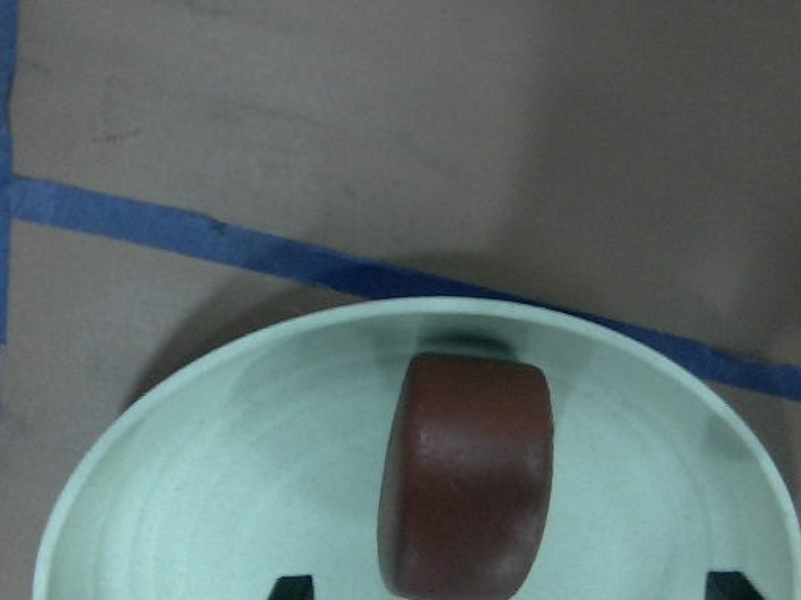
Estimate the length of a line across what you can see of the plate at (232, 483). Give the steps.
Actual size: about 17.4 cm
Edge pixels: (56, 504), (790, 504)
Apparent size = 790 - 56 = 734 px
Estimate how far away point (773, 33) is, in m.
0.159
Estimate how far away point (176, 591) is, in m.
0.202
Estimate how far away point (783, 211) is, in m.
0.175
